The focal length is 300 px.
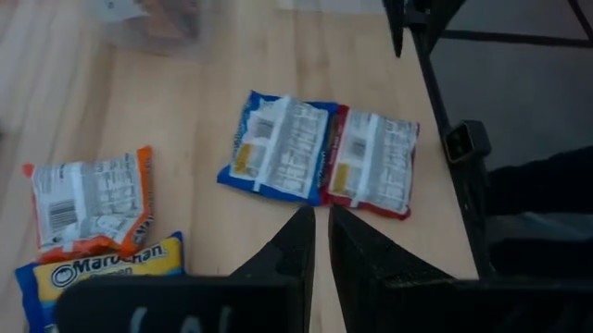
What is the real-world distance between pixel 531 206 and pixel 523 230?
0.040 m

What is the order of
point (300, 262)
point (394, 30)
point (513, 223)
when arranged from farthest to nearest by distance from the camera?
point (513, 223), point (394, 30), point (300, 262)

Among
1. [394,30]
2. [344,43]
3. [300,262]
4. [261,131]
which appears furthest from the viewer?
[344,43]

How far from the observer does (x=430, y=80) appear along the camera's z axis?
466mm

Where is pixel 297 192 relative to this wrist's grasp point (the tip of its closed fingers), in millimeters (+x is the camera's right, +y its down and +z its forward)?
(-11, 7, 229)

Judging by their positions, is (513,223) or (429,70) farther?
(429,70)

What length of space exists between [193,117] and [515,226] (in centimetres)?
44.8

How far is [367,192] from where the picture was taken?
347 millimetres

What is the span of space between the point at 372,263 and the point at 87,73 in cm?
46.5

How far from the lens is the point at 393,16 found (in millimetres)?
294

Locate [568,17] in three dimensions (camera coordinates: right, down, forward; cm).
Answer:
(178.4, -100.8, 196.8)

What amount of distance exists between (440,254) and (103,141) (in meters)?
0.432

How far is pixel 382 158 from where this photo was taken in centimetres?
36.4

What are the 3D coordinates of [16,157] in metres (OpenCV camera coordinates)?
(-0.323, -0.013, 0.340)

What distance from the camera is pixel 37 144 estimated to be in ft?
1.144

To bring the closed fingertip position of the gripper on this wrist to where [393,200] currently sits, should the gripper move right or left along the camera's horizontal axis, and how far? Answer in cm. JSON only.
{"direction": "right", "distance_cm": 10.0}

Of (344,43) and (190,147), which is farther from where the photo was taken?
(344,43)

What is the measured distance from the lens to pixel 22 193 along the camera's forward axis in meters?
0.326

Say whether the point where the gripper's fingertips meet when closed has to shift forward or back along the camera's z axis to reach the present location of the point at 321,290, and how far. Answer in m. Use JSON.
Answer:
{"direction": "forward", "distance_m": 0.220}

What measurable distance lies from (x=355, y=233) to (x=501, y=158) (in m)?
1.680

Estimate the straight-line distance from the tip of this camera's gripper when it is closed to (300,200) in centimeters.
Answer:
23.2

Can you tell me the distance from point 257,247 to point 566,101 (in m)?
2.084

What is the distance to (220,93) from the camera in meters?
0.407

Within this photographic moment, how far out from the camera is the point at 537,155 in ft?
4.850

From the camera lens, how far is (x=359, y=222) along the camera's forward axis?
8.9cm

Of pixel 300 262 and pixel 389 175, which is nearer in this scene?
pixel 300 262

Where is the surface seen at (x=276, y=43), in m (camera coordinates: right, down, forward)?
(-0.033, -0.190, 0.453)
